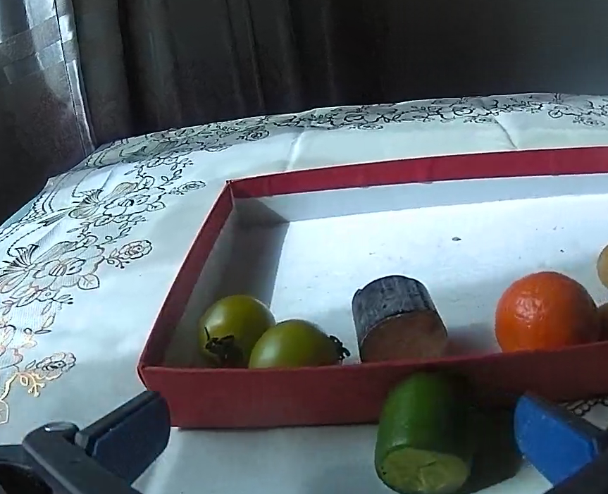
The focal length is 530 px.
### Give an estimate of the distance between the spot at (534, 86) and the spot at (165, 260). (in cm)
106.3 centimetres

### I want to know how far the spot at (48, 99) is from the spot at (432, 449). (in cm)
69.4 centimetres

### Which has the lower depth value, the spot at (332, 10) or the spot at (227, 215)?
The spot at (227, 215)

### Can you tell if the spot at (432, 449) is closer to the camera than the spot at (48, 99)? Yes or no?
Yes

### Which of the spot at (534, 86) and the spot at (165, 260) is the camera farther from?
The spot at (534, 86)

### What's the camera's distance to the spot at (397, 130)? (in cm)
49.4 centimetres

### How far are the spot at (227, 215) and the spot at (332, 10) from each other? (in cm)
97.6 centimetres

